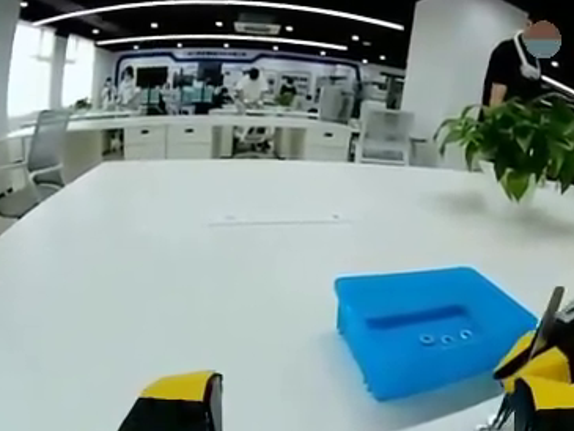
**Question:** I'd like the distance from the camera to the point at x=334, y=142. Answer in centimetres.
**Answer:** Somewhere near 280.2 centimetres.

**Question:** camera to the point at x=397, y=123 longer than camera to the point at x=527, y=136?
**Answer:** Yep

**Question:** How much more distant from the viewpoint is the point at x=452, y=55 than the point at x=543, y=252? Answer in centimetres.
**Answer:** Depth difference is 210.1 centimetres.

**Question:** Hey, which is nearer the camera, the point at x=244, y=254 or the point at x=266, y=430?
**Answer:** Pretty sure it's the point at x=266, y=430.

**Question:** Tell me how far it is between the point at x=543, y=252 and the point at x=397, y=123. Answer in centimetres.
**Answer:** It's about 261.1 centimetres.

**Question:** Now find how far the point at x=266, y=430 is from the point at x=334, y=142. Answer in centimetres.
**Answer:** Straight line: 274.3 centimetres.

